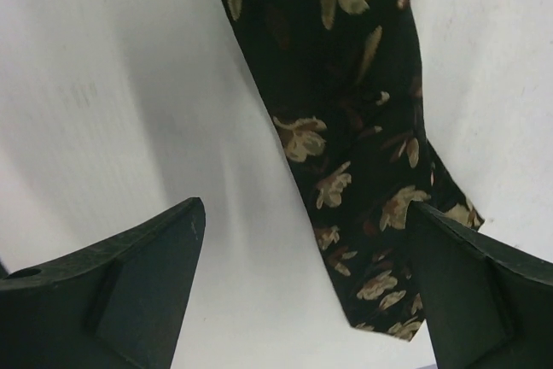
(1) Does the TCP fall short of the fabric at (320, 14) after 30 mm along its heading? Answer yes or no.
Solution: yes
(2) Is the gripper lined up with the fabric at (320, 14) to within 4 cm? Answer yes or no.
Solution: no
